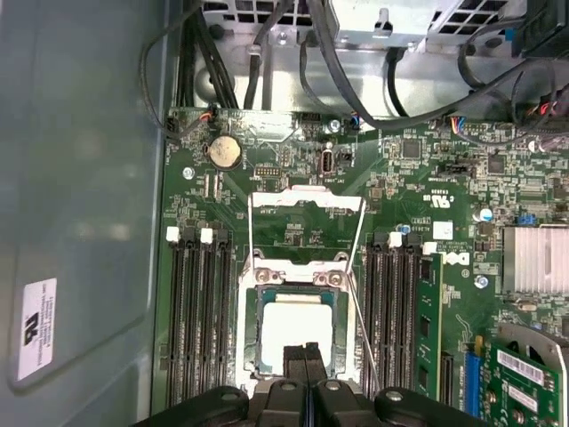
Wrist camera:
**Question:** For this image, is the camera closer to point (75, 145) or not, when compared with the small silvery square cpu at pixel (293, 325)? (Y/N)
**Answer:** Y

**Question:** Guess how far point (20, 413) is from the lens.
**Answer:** 11.0 cm

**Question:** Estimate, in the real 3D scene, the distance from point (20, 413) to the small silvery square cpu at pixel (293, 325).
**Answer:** 14.1 cm

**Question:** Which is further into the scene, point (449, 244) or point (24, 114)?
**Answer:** point (449, 244)

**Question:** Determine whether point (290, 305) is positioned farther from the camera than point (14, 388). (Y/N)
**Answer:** Y

